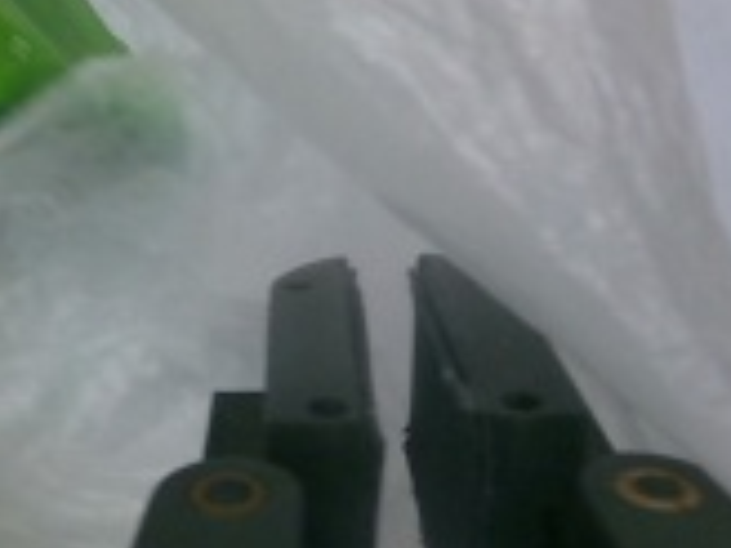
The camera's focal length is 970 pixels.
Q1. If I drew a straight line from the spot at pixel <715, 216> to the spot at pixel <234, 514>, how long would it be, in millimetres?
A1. Estimated: 93 mm.

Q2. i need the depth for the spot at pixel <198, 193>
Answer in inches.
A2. Somewhere near 5 in.

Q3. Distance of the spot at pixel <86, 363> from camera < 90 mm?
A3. nope

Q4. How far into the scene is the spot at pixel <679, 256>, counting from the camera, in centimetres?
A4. I'd say 13 cm.

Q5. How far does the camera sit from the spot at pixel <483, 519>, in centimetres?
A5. The depth is 8 cm.

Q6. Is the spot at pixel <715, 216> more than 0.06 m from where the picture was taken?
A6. yep

